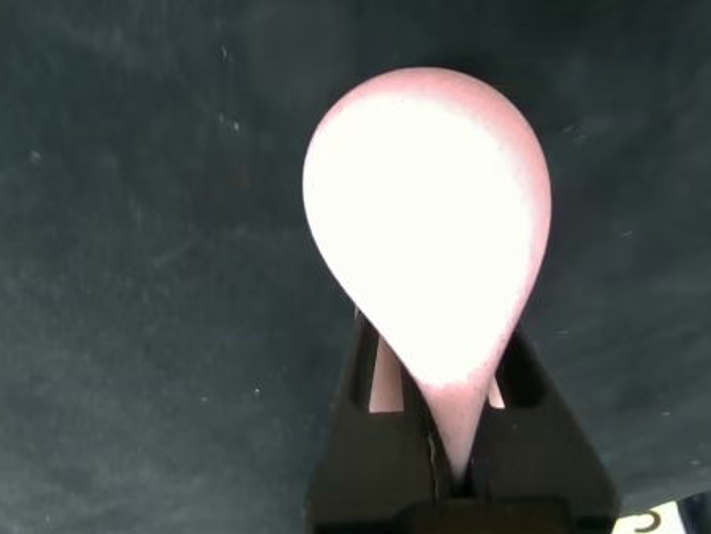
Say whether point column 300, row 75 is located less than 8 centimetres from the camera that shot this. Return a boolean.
false

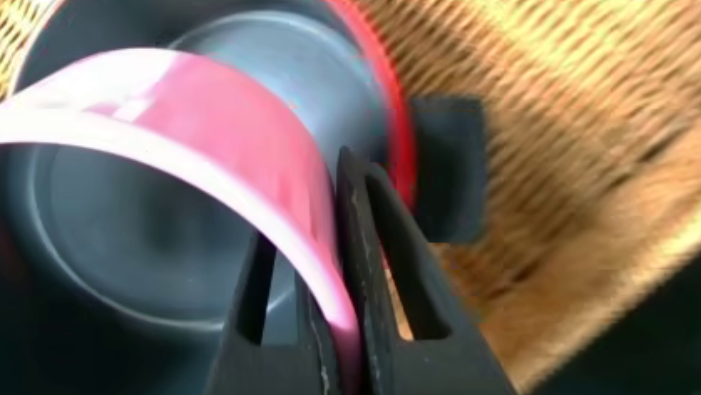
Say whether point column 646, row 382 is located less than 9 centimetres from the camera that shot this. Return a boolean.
false

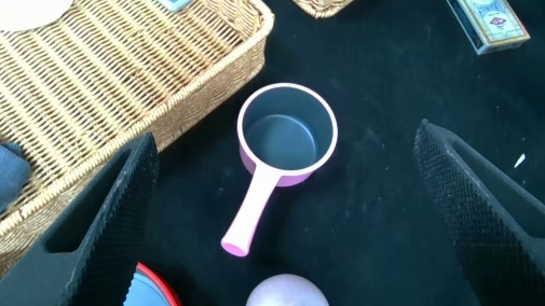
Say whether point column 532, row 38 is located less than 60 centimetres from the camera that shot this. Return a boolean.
true

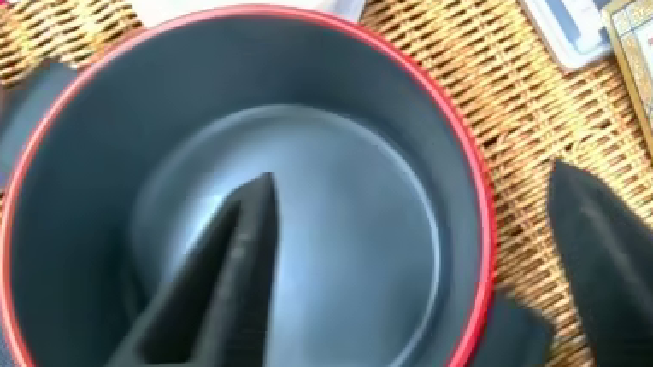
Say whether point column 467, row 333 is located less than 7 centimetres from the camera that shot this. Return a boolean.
false

